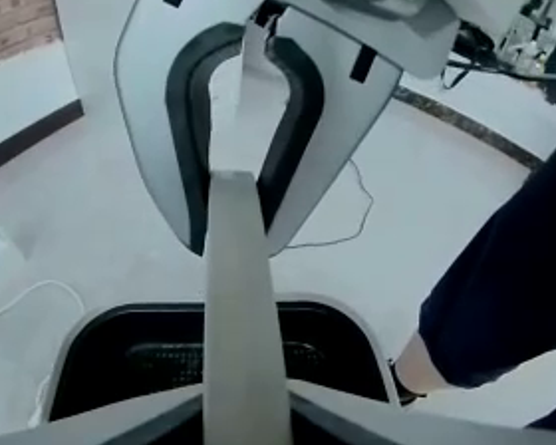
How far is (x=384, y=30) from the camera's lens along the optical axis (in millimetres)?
91

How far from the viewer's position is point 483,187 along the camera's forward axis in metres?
1.282

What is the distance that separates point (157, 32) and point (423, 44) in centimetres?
9.2

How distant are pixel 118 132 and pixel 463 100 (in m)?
1.759

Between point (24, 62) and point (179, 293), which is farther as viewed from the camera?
point (24, 62)

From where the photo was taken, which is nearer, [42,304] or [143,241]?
[42,304]

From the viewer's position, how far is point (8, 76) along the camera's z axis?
788 mm

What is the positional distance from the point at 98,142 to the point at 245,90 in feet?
2.557

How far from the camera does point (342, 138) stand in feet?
0.370

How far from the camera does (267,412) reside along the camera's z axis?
0.082 meters

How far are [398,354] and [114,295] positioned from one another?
0.752 m

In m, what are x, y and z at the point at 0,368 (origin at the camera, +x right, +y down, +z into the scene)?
(-0.652, 0.350, 0.490)

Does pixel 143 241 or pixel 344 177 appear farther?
pixel 344 177

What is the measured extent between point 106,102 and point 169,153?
121.7cm

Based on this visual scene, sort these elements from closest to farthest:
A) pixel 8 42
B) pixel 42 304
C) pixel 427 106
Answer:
1. pixel 42 304
2. pixel 8 42
3. pixel 427 106

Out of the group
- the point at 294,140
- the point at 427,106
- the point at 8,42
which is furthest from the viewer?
the point at 427,106

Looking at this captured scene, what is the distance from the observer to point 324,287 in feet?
2.683

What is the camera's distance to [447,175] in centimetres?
128.0

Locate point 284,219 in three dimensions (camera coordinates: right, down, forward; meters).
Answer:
(0.003, -0.001, 0.126)

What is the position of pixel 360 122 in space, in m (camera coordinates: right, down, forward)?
(0.032, -0.038, 0.111)

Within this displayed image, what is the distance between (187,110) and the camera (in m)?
0.104

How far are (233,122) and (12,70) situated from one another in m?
0.914

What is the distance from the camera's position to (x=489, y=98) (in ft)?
4.642
